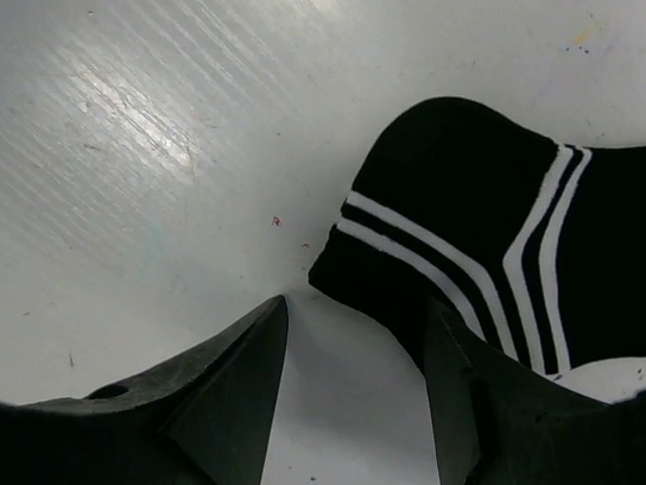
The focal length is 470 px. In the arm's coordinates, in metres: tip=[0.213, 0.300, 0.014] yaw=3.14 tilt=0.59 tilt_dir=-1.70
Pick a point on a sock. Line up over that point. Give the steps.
Sock: pixel (575, 254)
Going straight down, the gripper lands at: (352, 305)
Error right in the image ≈ 0.074 m
Error up in the image ≈ 0.015 m
Image right, in the arm's axes = (cos(yaw), sin(yaw)) = (cos(3.14), sin(3.14)) = (-1.000, 0.002)
Image up, in the arm's axes = (-sin(yaw), cos(yaw)) = (-0.002, -1.000)
Move = error right · image right + error up · image up = 0.074 · (-1.000, 0.002) + 0.015 · (-0.002, -1.000) = (-0.074, -0.015) m
New position = tip + move = (0.213, 0.300) + (-0.074, -0.015) = (0.139, 0.285) m
Distance to move = √((-0.074)² + (-0.015)²) = 0.076 m
Lined up to begin with (within 0.02 m)? 0.076 ≥ 0.02, so no
